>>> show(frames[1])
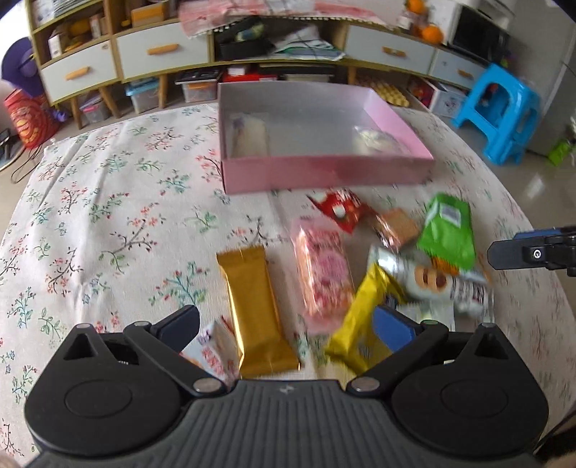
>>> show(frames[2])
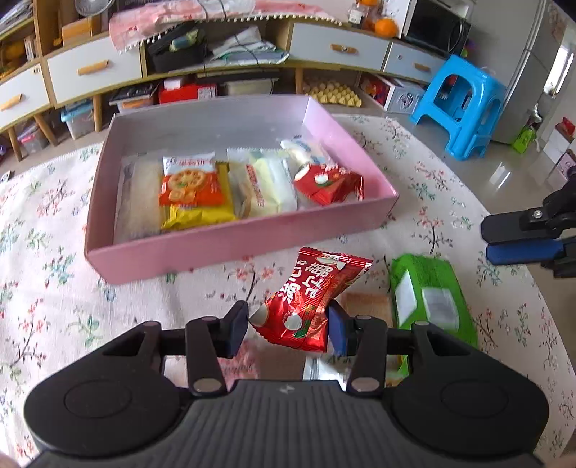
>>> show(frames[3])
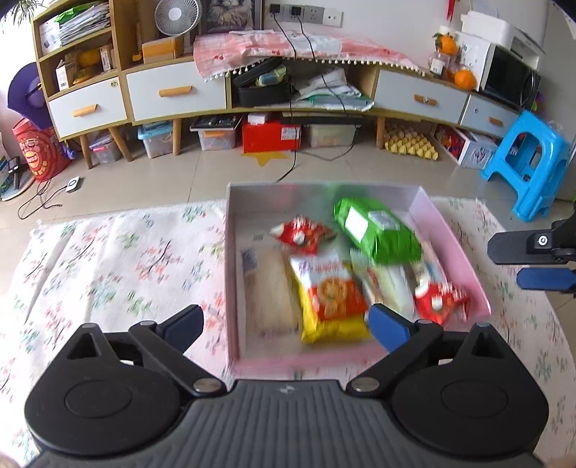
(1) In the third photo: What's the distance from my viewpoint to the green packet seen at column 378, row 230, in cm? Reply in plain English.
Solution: 23.7 cm, roughly.
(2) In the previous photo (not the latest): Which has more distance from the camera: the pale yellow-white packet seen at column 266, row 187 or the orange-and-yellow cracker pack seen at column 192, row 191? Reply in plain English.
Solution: The pale yellow-white packet is the more distant one.
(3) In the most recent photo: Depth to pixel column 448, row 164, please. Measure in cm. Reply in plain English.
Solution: Pixel column 448, row 164 sits about 107.4 cm away.
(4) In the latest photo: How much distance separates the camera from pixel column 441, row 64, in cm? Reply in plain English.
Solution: Roughly 76.3 cm.
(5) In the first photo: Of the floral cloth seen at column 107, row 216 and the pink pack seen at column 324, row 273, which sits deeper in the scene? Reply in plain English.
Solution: It would be the floral cloth.
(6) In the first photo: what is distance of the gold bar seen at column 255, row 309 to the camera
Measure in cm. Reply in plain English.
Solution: Somewhere near 18.9 cm.
